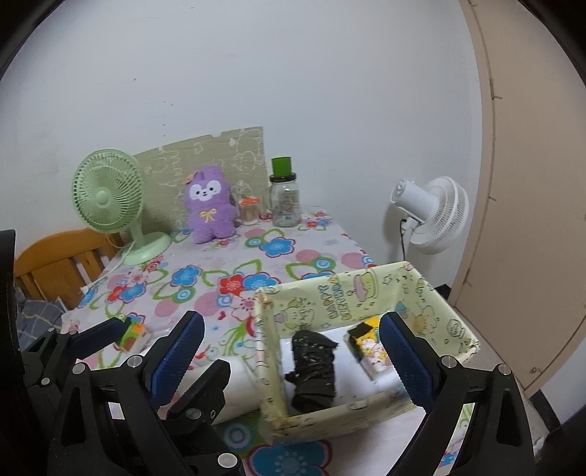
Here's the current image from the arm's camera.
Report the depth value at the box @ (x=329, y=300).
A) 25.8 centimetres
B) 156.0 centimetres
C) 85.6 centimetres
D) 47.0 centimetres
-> A
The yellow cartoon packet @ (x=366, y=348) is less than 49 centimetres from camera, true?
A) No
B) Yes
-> B
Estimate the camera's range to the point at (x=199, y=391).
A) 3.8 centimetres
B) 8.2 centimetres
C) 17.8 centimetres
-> B
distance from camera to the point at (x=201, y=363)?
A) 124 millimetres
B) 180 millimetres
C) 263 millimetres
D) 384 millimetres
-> C
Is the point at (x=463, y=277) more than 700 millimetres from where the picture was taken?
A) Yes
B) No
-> A
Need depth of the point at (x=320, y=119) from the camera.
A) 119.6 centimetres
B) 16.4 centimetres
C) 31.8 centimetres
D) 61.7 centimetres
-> D
